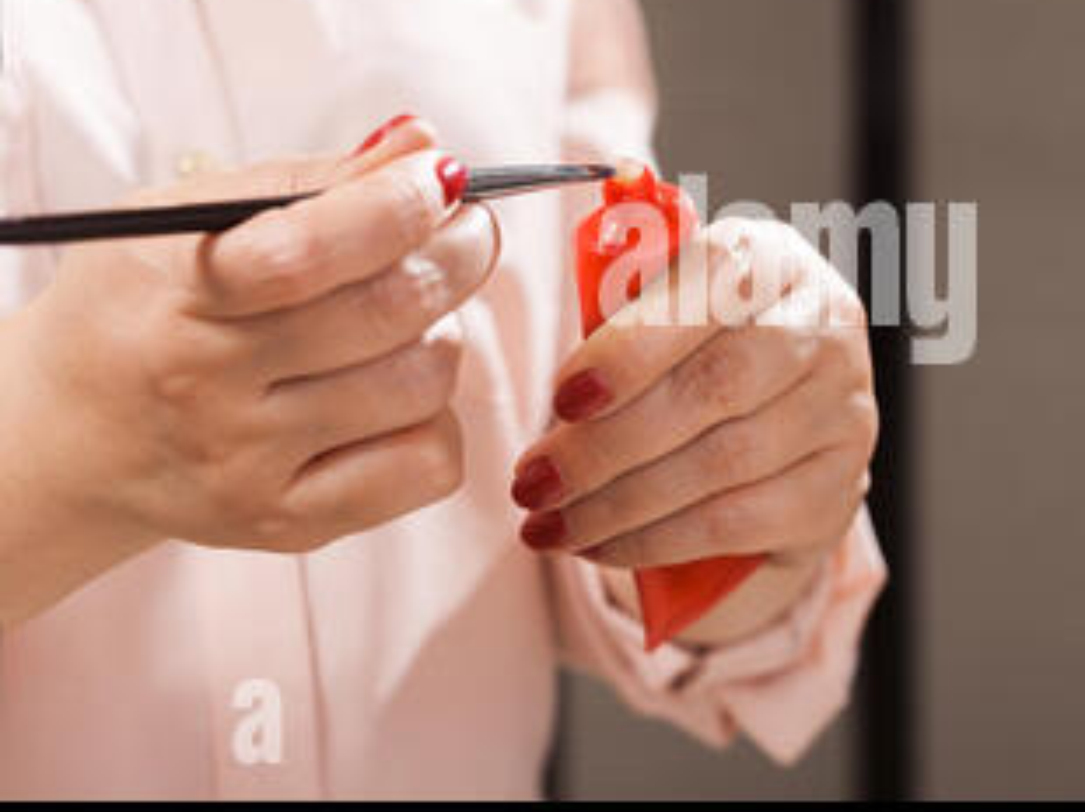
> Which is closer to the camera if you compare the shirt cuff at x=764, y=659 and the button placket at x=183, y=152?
button placket
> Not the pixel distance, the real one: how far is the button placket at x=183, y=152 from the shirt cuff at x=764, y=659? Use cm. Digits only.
30.0
